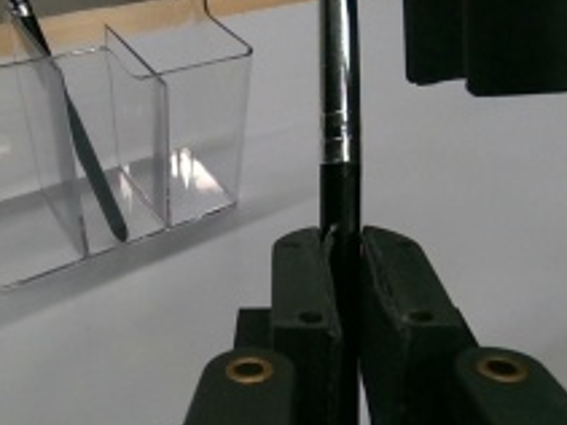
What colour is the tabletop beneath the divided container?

Light grey or white

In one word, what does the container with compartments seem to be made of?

Plastic

Depth reading at point (49, 117)? Use millimetres.

212 millimetres.

The spot @ (337, 84) to point (49, 117), how far? Use millimetres.

155 millimetres.

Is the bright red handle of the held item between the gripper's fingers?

No, its handle is black.

Estimate depth: point (71, 332). Use millimetres.

236 millimetres.

Does the spot @ (337, 84) sit beyond the 70 millimetres mark from the camera?

Yes.

